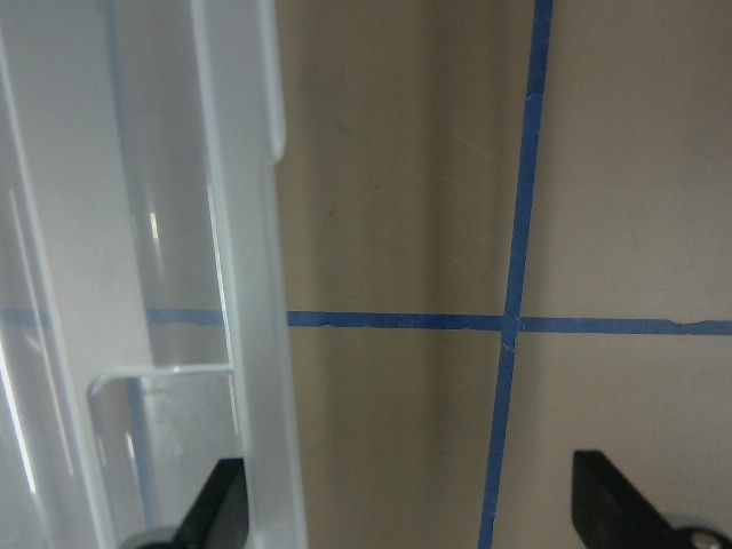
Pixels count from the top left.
Can you see whether pixel (474, 49) or pixel (690, 390) is farther from the camera?

pixel (690, 390)

Please estimate how far pixel (474, 49) lies from pixel (690, 390).

0.259 m

Estimate the camera's range to pixel (463, 278).

0.324 m

